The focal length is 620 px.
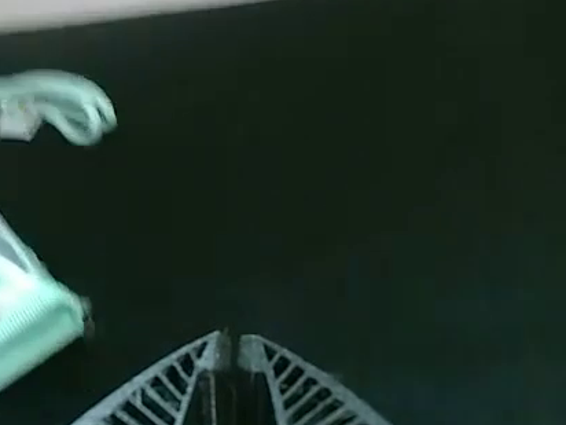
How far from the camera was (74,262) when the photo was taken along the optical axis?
1.020ft

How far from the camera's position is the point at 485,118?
34.2 centimetres

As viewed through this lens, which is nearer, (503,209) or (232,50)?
(503,209)

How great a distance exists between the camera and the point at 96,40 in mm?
459

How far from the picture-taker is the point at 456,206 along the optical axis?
301 mm

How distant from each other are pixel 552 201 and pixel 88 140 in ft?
0.86

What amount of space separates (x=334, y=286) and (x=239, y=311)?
44 mm

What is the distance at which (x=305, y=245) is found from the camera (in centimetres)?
29.6

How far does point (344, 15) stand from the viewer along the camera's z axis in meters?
0.43

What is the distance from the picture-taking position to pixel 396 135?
34.3cm

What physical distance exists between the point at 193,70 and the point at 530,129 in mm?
213

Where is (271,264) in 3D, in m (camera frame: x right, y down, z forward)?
(-0.006, 0.025, 0.291)

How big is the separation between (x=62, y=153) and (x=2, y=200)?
45 mm

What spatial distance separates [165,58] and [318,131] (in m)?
0.14

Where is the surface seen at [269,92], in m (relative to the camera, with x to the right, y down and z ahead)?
(-0.008, -0.073, 0.387)

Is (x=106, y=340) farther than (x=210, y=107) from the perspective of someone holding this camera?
No

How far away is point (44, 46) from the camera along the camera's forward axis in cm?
46.6

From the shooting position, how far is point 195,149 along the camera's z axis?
14.19 inches

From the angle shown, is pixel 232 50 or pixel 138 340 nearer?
pixel 138 340

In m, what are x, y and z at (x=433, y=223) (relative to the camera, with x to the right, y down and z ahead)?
(0.071, 0.005, 0.295)

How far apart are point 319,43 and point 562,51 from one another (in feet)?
0.48
